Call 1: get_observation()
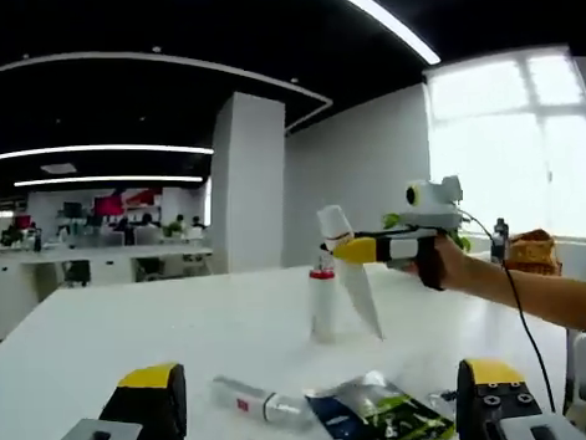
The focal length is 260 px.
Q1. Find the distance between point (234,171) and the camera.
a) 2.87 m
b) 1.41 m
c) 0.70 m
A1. a) 2.87 m

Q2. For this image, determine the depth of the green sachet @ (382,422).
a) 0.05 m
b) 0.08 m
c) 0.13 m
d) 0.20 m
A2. d) 0.20 m

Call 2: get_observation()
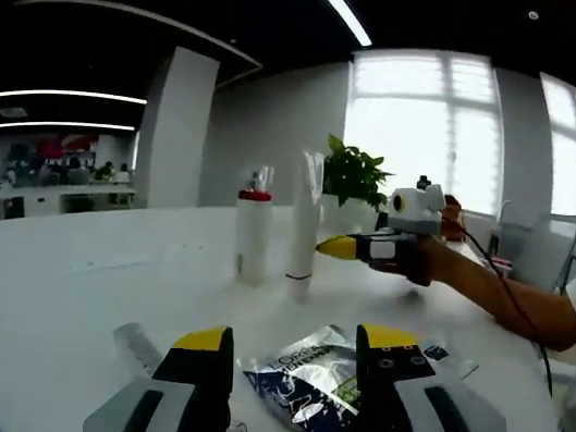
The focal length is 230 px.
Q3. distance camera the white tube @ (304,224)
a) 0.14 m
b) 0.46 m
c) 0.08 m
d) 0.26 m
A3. d) 0.26 m

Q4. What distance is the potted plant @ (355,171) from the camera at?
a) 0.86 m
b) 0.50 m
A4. a) 0.86 m

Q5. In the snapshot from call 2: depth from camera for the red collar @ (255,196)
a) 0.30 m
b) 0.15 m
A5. a) 0.30 m

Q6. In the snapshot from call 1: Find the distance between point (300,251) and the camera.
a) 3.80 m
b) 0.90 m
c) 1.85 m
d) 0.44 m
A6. a) 3.80 m

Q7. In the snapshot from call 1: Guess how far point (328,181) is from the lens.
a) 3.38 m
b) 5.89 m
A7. a) 3.38 m

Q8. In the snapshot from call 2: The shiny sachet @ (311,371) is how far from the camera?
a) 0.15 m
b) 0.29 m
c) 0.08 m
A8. a) 0.15 m

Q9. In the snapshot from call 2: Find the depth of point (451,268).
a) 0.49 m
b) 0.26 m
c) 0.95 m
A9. b) 0.26 m

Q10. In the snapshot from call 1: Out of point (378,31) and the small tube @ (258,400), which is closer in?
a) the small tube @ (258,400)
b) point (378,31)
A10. a) the small tube @ (258,400)

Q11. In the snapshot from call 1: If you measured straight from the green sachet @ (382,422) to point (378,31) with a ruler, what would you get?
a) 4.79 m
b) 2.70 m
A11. b) 2.70 m

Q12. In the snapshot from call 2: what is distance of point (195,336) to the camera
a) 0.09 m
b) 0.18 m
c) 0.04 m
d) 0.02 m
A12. a) 0.09 m

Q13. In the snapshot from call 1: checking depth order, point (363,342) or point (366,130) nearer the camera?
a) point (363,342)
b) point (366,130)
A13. a) point (363,342)

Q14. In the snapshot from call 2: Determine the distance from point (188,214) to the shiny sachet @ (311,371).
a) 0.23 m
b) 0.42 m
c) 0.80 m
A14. c) 0.80 m

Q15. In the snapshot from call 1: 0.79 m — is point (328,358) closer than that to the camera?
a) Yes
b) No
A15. a) Yes

